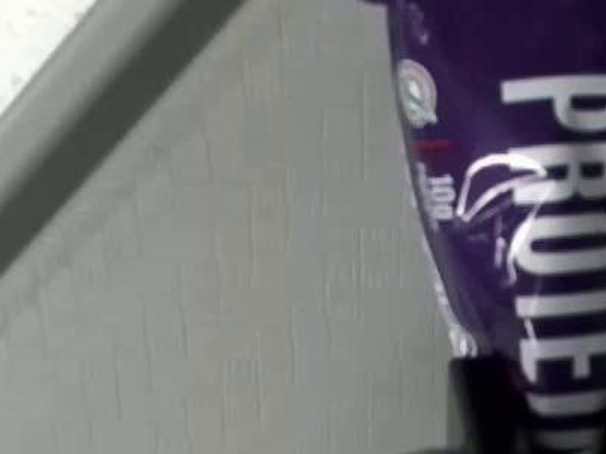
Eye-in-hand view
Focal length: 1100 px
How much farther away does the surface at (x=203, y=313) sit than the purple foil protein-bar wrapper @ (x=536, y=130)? about 110 mm
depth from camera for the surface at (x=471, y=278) about 151 mm
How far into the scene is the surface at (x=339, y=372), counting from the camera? about 250 mm
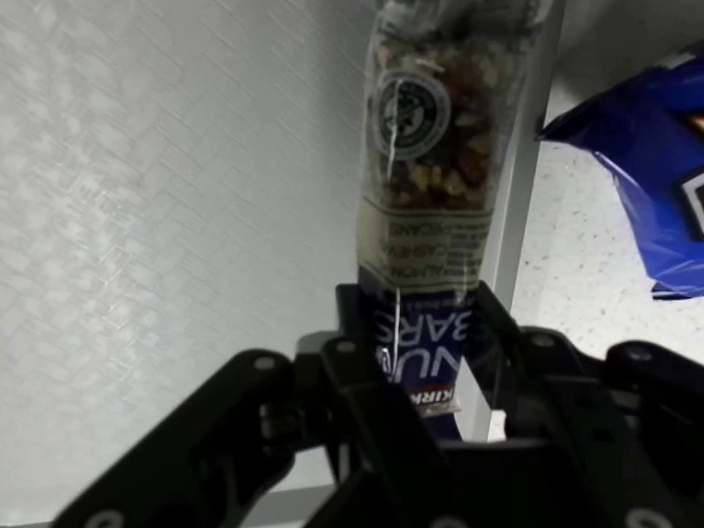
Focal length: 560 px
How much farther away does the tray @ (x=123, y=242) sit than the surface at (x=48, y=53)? about 39 mm
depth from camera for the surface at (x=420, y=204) about 135 mm
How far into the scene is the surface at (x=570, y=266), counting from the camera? about 268 mm
